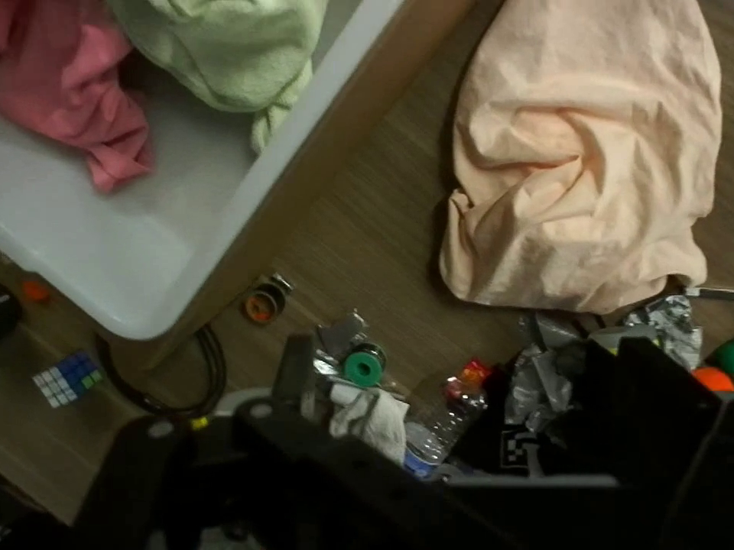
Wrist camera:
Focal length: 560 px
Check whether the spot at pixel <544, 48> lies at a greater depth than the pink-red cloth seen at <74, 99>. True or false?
True
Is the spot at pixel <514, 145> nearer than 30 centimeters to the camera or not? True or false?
False
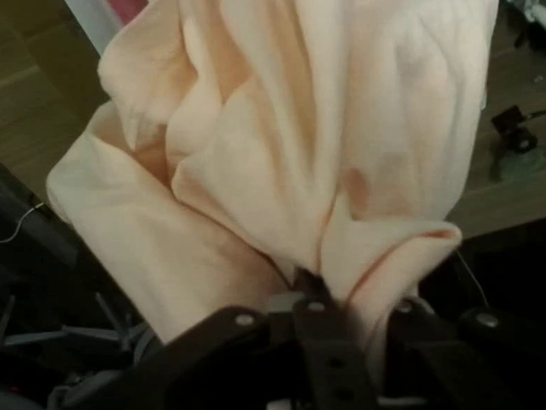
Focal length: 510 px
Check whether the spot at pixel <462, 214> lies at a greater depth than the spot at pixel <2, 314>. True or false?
False
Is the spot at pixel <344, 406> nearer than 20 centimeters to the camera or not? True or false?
True
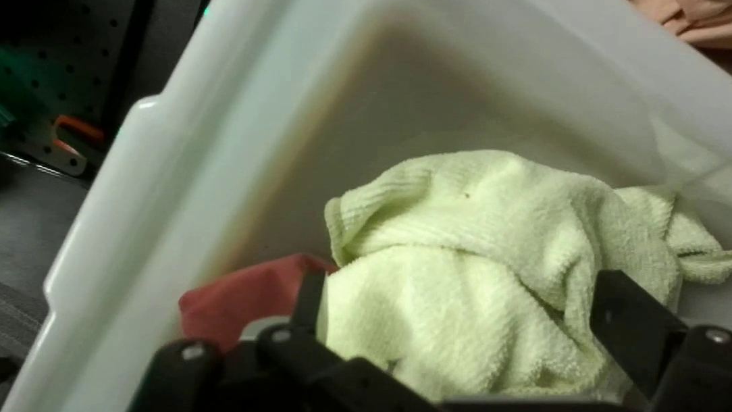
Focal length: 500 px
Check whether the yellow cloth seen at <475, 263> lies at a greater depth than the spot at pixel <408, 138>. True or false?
False
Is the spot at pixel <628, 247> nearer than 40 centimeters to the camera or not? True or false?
True
